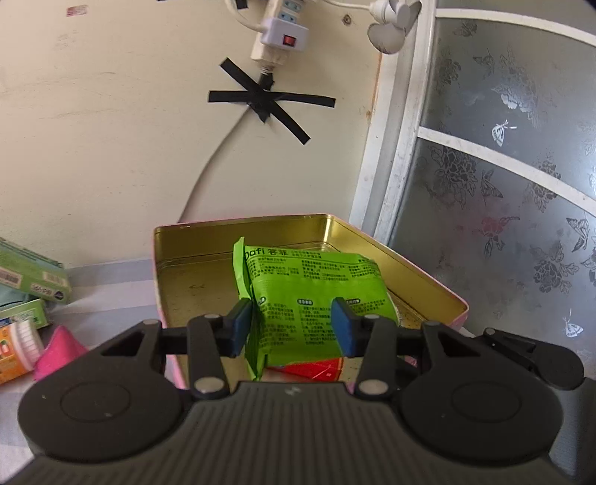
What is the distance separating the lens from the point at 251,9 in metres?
0.316

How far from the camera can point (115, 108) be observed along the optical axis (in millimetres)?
296

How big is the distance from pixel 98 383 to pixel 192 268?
359 millimetres

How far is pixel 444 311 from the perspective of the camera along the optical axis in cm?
30.2

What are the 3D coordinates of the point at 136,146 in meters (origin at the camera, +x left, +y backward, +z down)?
(0.220, -0.338, -0.136)

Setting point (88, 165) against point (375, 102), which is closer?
point (88, 165)

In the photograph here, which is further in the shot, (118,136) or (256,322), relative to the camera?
(118,136)

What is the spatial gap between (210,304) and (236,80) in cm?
32.4

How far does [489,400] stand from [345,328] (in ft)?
0.239

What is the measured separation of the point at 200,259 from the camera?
0.414 meters

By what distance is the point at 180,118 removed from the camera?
0.355 meters

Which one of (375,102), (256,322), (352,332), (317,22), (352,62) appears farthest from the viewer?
(375,102)

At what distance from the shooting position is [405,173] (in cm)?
53.5

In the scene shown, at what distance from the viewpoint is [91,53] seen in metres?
0.236

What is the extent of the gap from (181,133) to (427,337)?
39.8 cm

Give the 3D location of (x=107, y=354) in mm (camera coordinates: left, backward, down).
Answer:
(58, -69, 36)

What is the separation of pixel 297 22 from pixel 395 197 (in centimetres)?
39.8

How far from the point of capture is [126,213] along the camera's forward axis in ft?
1.221

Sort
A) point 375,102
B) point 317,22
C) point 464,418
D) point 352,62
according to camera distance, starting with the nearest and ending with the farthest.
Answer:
1. point 464,418
2. point 317,22
3. point 352,62
4. point 375,102

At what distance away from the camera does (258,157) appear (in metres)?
0.450

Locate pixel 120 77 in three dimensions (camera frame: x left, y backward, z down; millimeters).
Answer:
(232, -278, -223)

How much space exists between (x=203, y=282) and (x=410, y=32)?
2.030ft
